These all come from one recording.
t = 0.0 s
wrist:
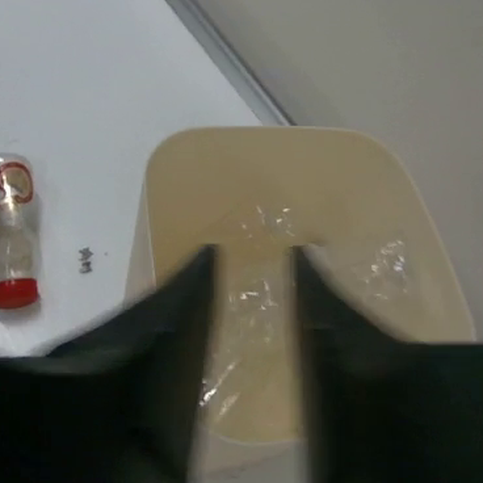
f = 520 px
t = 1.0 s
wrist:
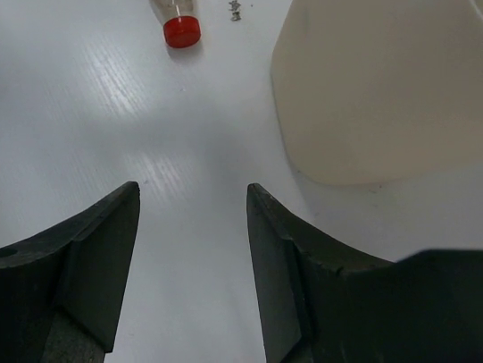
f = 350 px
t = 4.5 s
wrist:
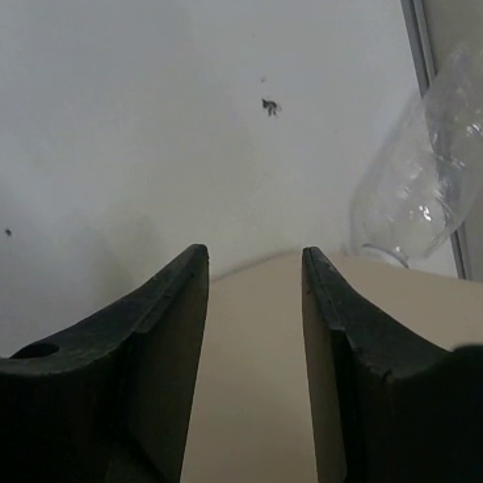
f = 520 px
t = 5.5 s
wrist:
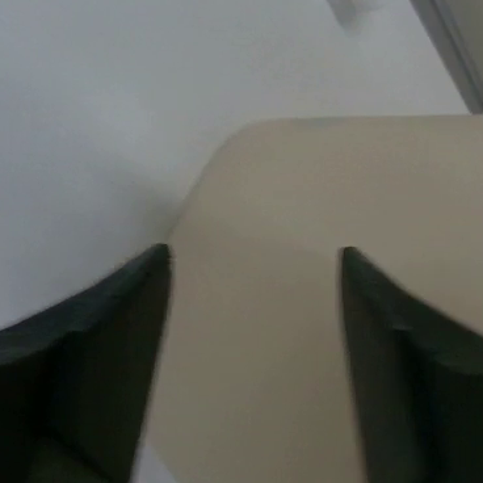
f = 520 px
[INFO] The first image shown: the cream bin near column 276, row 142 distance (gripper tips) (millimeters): 235
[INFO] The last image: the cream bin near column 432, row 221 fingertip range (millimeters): 59
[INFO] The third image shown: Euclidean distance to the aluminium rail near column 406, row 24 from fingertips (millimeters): 280
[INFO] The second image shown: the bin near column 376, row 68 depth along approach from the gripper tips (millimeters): 69
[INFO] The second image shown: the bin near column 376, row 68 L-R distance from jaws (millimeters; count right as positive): 96
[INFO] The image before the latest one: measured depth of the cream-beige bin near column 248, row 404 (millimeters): 168
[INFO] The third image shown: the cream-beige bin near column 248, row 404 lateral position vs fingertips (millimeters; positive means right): -2
